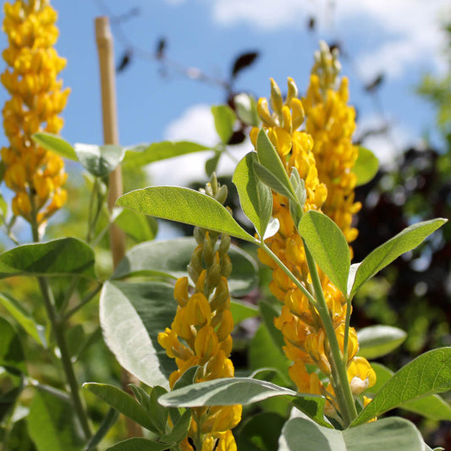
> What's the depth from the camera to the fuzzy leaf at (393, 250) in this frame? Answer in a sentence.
From the lens, the fuzzy leaf at (393, 250) is about 31.3 centimeters away.
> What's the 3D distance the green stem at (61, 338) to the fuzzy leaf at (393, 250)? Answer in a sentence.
Going straight from the green stem at (61, 338) to the fuzzy leaf at (393, 250) covers 22.9 centimeters.
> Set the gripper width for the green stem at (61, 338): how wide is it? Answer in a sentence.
The span of the green stem at (61, 338) from edge to edge is 0.5 centimeters.
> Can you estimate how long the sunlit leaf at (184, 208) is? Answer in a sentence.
The estimate for the length of the sunlit leaf at (184, 208) is 5.4 centimeters.
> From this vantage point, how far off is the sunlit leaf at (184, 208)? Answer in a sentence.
The sunlit leaf at (184, 208) appears at a camera distance of 31.1 centimeters.
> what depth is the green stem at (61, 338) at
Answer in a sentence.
From where the picture was taken, the green stem at (61, 338) is about 46.7 centimeters away.
